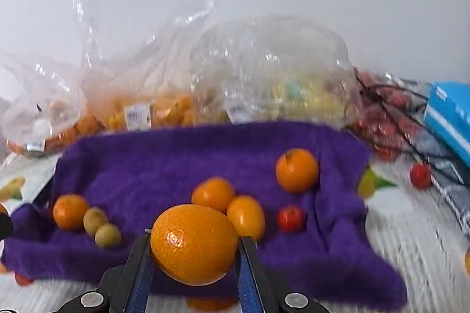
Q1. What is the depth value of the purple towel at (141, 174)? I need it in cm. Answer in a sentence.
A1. Measured from the camera, the purple towel at (141, 174) is 37.3 cm away.

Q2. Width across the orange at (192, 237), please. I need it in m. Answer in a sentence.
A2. The orange at (192, 237) is approximately 0.032 m in width.

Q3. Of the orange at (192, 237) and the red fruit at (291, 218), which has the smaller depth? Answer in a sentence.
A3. Weighing the orange at (192, 237) against the red fruit at (291, 218) for camera distance, the nearer is the orange.

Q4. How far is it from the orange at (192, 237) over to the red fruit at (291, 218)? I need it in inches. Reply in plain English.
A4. Straight-line distance, the orange at (192, 237) to the red fruit at (291, 218): 6.5 in.

